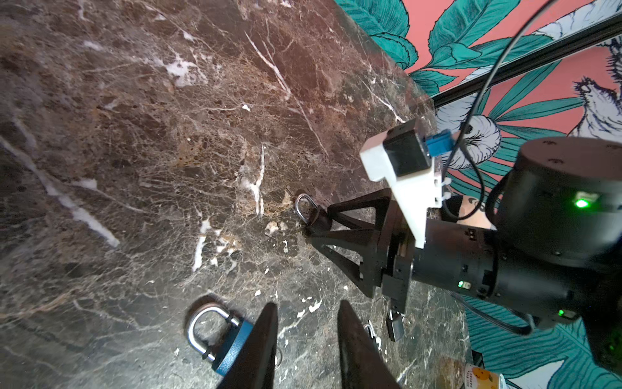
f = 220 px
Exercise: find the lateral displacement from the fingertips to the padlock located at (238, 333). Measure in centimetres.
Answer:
About 5.2cm left, I think.
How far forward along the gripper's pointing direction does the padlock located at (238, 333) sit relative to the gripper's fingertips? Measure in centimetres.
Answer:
About 4.9cm, forward only.
